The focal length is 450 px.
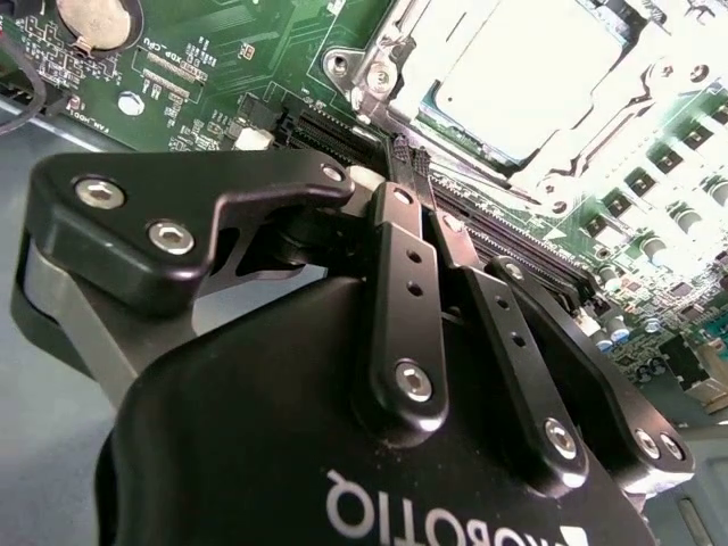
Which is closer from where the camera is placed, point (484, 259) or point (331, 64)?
point (331, 64)

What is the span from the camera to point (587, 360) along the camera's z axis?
10.8 cm

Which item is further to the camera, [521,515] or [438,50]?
[438,50]

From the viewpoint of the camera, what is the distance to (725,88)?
5.43 inches

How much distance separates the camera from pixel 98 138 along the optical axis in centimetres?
15.3

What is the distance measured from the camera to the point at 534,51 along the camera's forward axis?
4.97 inches

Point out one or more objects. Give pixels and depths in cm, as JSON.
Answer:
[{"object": "green motherboard", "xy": [228, 57], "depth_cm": 13.7}, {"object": "silvery cpu cover", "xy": [381, 74], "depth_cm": 13.3}]

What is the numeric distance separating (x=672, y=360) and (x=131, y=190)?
23.0 centimetres

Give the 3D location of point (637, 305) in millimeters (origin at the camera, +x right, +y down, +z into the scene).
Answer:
(122, 15, 198)

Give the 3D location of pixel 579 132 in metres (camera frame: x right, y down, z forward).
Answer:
(0.069, -0.044, 0.142)

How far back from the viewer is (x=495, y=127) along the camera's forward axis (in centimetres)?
14.1

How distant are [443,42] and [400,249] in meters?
0.066

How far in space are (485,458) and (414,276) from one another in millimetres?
38

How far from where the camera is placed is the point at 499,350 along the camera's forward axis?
0.090m

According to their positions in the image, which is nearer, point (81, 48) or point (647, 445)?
point (647, 445)

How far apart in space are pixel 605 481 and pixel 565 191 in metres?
0.105

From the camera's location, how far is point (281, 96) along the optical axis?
14.4 centimetres

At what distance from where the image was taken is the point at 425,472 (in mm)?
67
